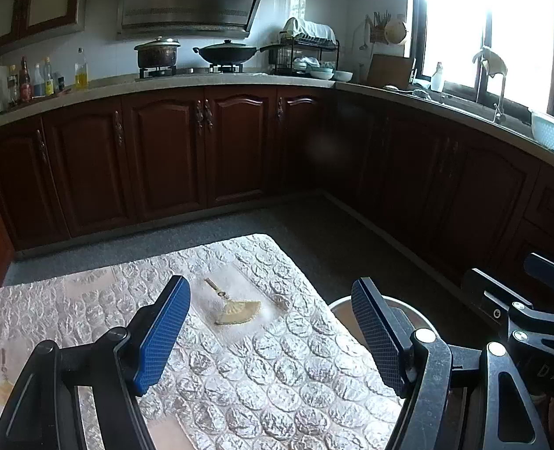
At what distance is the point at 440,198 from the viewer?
1.13 m

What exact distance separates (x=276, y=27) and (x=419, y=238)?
180.4 cm

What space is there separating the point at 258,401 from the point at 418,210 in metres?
1.28

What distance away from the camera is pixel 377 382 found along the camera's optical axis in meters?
0.26

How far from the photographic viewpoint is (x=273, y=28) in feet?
5.55

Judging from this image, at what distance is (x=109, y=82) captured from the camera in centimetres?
121.6

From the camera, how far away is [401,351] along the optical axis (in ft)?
0.24

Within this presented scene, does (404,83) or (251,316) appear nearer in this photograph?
(251,316)

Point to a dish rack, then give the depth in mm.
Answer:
(304, 47), 1760 mm

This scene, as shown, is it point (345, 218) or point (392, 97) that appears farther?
point (345, 218)

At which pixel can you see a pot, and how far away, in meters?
(157,54), 1.110 meters

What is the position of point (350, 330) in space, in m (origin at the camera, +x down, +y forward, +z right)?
(0.234, 0.555, 0.163)

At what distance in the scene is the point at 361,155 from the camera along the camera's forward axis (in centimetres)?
151.8

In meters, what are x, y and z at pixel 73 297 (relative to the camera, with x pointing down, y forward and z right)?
(0.121, 0.338, -0.328)

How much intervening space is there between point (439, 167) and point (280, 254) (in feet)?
3.35

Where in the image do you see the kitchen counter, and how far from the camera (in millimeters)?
(169, 84), 1066 millimeters

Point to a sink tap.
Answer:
(489,72)

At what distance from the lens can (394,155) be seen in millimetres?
1317

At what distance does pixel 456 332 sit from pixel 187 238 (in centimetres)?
140.4

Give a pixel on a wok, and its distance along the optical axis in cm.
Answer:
(226, 53), 130.6 cm

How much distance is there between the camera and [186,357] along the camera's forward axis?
0.30 m

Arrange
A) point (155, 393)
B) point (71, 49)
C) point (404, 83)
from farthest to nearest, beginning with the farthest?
1. point (404, 83)
2. point (71, 49)
3. point (155, 393)
